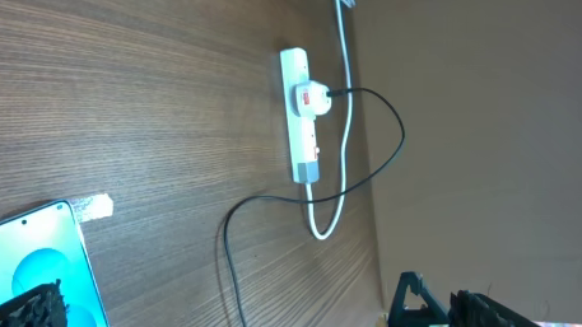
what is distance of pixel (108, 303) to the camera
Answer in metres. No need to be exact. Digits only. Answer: 0.31
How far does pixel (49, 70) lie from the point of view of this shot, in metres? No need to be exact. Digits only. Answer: 0.29
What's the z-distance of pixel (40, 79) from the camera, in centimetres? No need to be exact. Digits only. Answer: 28
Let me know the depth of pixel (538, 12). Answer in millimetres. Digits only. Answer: 837
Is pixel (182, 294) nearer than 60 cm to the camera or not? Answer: yes
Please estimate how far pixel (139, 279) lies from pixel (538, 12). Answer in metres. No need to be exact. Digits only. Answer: 0.88
